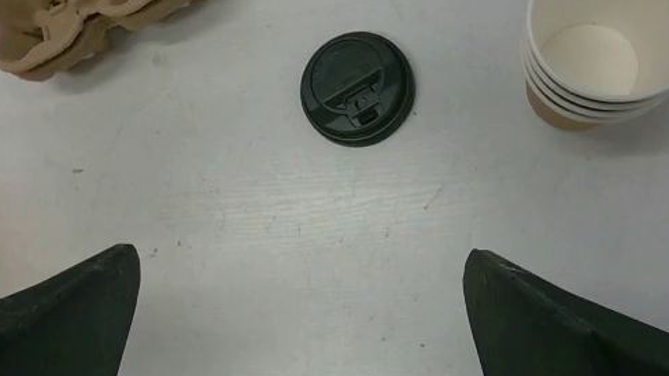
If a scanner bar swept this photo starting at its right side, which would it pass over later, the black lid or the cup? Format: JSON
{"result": "the black lid"}
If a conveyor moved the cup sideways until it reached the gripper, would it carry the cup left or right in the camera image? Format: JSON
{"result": "left"}
